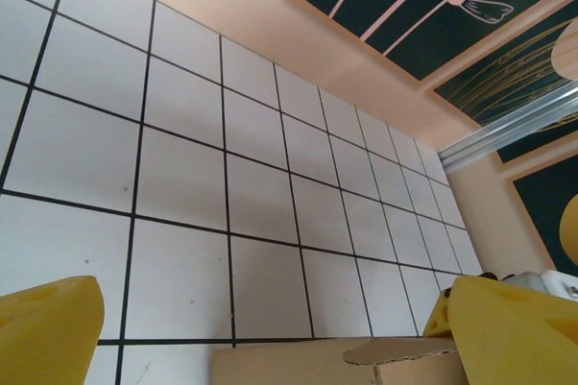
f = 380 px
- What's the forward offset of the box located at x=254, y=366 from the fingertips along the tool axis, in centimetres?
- 11.0 cm
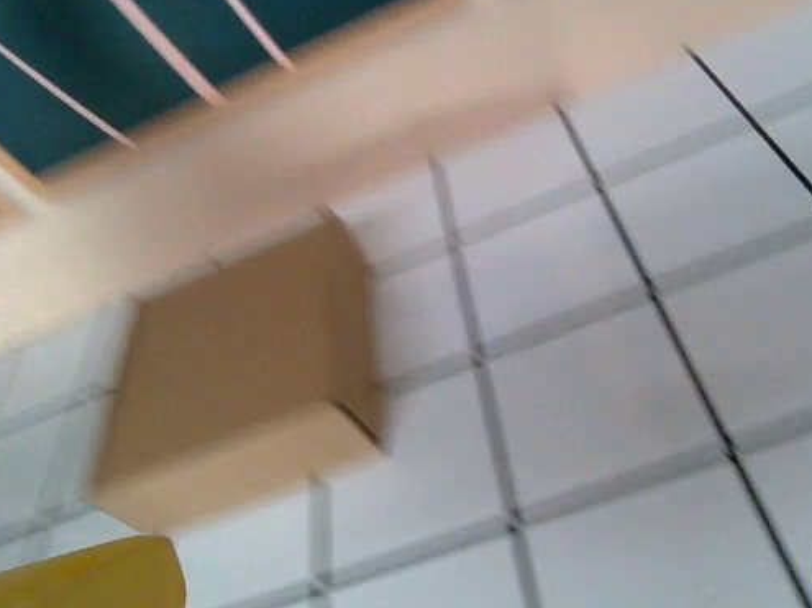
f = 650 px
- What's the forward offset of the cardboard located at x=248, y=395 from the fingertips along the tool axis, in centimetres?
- 21.3 cm
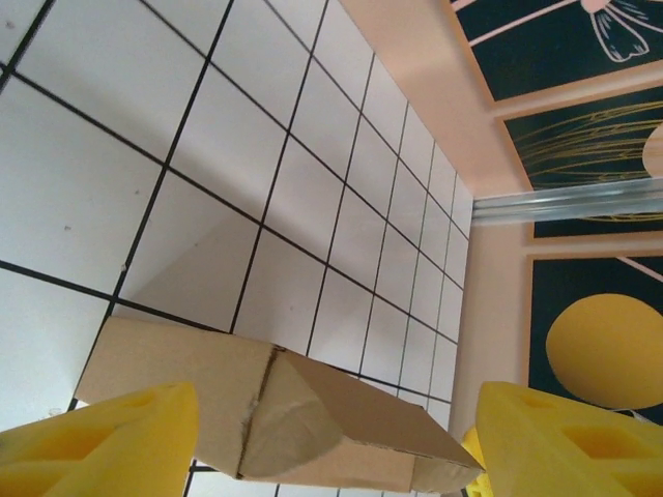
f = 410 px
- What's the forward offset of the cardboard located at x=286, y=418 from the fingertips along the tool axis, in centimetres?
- 3.8 cm
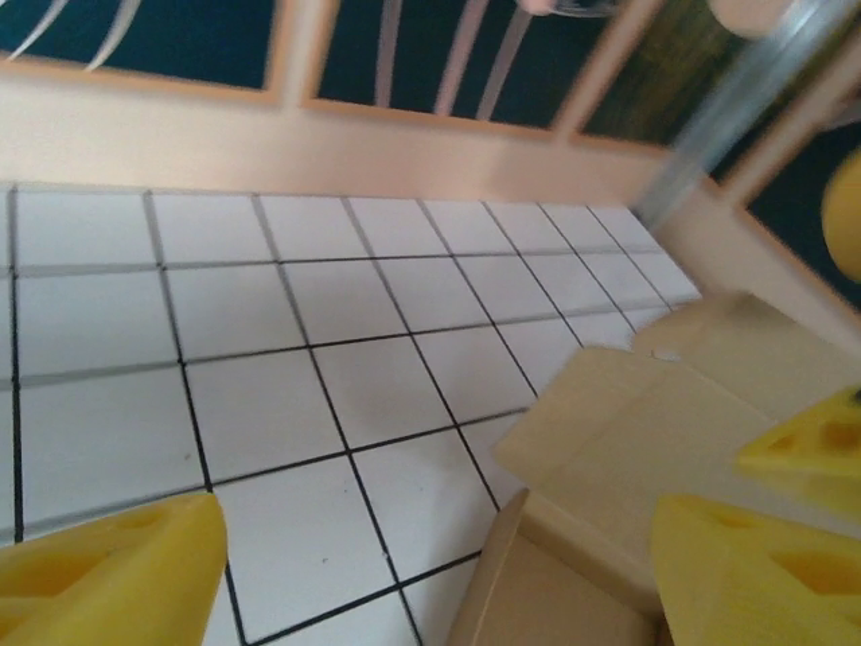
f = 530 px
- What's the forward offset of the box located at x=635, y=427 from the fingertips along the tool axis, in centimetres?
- 16.5 cm
